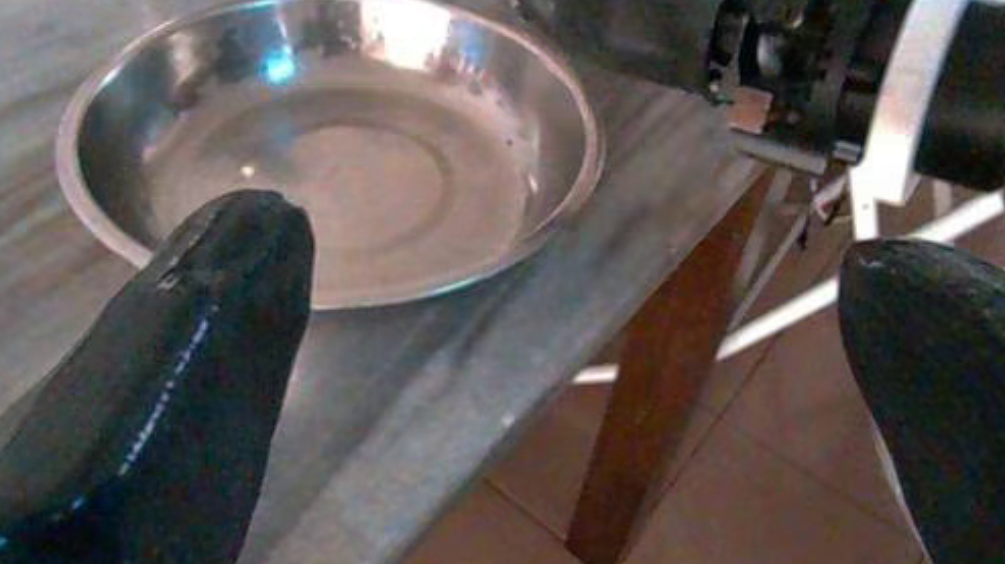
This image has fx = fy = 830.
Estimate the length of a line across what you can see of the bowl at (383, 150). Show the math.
Physical span ≈ 16.6 cm
Edge pixels: (57, 150), (603, 150)
Span in the image = 603 - 57 = 546 px
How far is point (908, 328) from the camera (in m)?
0.09
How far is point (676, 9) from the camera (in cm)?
23.2
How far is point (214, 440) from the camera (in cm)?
7.3
